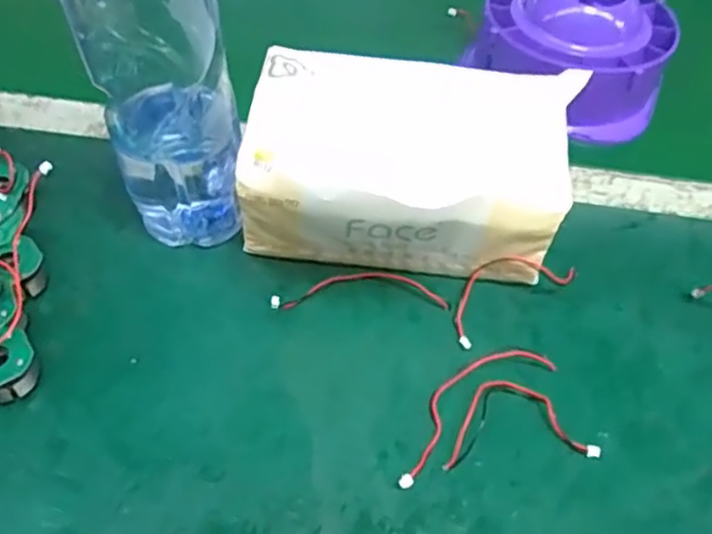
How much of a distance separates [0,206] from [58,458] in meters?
0.136

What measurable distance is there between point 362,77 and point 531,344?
162mm

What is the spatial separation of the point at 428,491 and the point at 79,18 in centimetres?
25.4

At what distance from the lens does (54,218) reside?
0.367m

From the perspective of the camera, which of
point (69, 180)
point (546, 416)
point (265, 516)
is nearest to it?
point (265, 516)

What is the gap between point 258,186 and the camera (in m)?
0.312

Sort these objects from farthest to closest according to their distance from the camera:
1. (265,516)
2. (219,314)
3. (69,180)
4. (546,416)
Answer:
1. (69,180)
2. (219,314)
3. (546,416)
4. (265,516)

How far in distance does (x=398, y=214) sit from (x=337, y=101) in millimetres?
67

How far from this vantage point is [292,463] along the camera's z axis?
11.37 inches

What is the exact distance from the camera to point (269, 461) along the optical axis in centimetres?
28.9

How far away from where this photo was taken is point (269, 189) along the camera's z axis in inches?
12.31

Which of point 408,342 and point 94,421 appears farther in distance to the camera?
point 408,342

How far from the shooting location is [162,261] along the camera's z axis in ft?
1.180

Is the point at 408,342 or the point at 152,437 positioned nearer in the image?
the point at 152,437

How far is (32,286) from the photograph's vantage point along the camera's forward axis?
329mm

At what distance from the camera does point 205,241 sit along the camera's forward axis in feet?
1.196

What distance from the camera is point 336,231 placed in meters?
0.331

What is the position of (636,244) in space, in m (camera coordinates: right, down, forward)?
(0.159, -0.013, 0.379)

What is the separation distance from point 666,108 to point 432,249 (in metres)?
0.866

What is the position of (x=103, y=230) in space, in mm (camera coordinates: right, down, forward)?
(-144, -21, 369)

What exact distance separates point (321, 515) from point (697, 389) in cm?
19.3

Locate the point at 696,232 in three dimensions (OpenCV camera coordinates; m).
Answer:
(0.196, -0.020, 0.387)

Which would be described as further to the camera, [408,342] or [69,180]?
[69,180]
